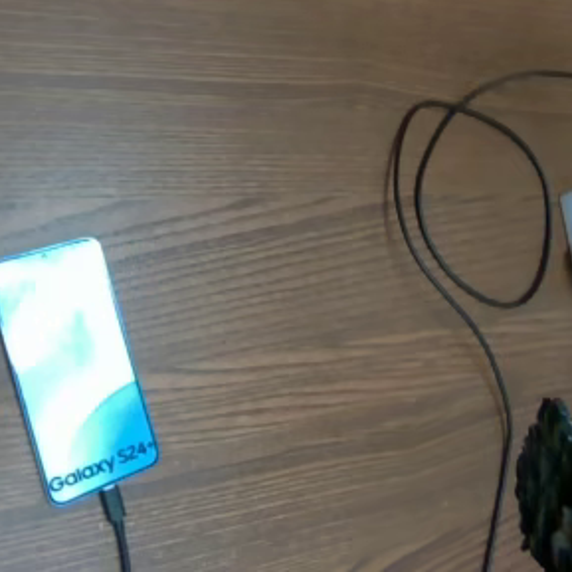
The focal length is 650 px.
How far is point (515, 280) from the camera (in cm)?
61.3
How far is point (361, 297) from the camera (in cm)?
53.2
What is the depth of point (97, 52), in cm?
47.2
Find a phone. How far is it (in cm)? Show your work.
Location: (56, 305)
Endpoints: (39, 251), (106, 485)
Size in pixels = sqrt((106 - 39)^2 + (485 - 251)^2) = 243 px
Real size: about 15.6 cm
Depth = focal length * real size / size in pixels = 650 * 15.6 / 243 = 41.7 cm
